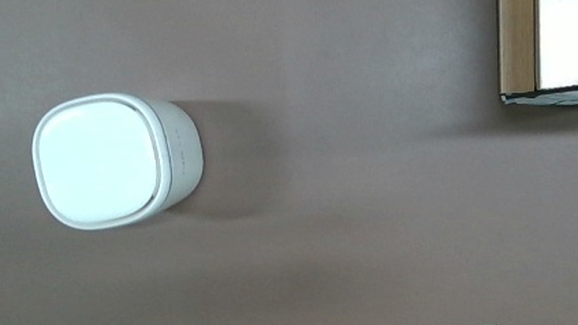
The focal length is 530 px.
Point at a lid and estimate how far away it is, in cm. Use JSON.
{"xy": [96, 161], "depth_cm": 51.1}
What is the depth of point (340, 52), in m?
0.62
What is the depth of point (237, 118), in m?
0.63
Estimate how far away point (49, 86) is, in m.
0.64
